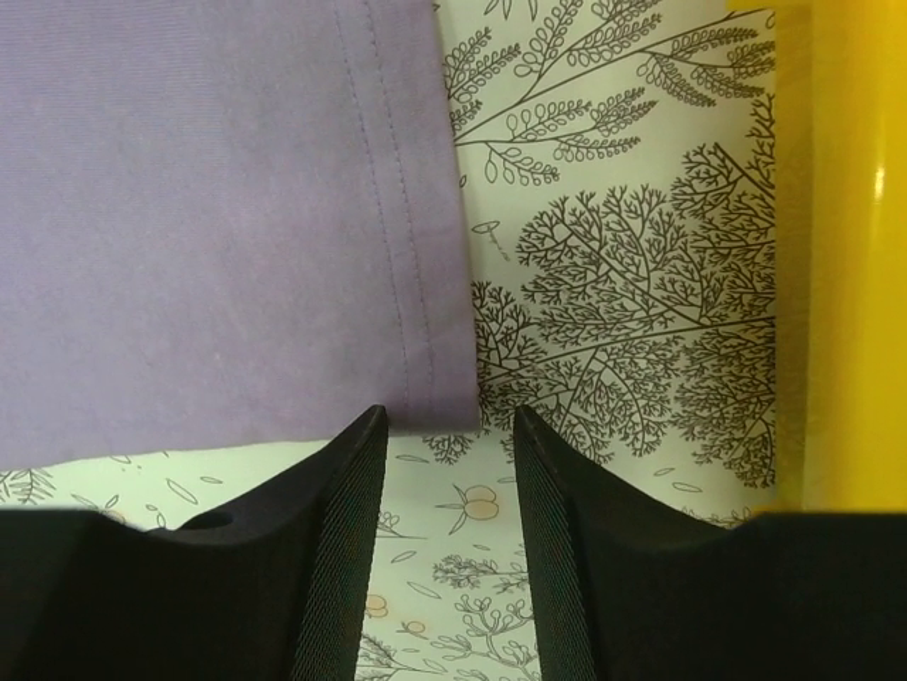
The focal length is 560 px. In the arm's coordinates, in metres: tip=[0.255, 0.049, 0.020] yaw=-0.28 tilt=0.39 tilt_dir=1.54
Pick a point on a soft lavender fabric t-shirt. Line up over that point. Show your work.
Soft lavender fabric t-shirt: at (234, 266)
Where the gripper would land: (452, 400)
Error right in the image ≈ -0.056 m
Error up in the image ≈ 0.038 m
Image right, in the arm's axes = (cos(yaw), sin(yaw)) = (cos(-0.28), sin(-0.28)) = (0.961, -0.276)
Image up, in the arm's axes = (-sin(yaw), cos(yaw)) = (0.276, 0.961)
Move = error right · image right + error up · image up = -0.056 · (0.961, -0.276) + 0.038 · (0.276, 0.961) = (-0.043, 0.052) m
New position = tip + move = (0.255, 0.049) + (-0.043, 0.052) = (0.212, 0.101) m
Distance to move = √((-0.043)² + 0.052²) = 0.067 m
Lined up to begin with (within 0.02 m)? 0.067 ≥ 0.02, so no
